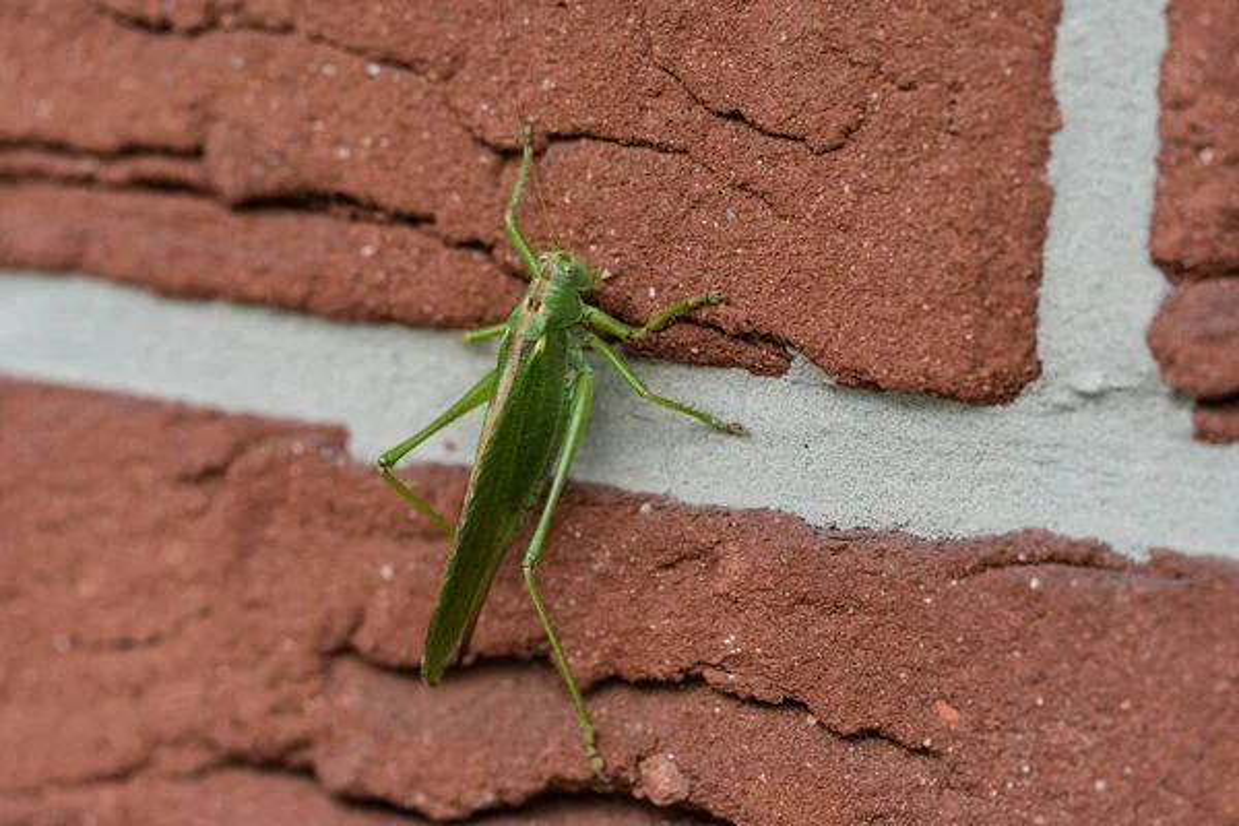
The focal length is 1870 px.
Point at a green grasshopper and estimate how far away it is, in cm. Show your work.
Location: (527, 436)
Endpoints: (434, 684), (527, 126)
Apparent span = sqrt((527 - 434)^2 + (684 - 126)^2) = 566 px
Actual span ≈ 6.1 cm
Distance = focal length * actual span / apparent span = 1870 * 6.1 / 566 = 20.2 cm
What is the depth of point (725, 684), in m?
0.192
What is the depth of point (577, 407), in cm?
20.3
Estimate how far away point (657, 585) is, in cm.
19.6
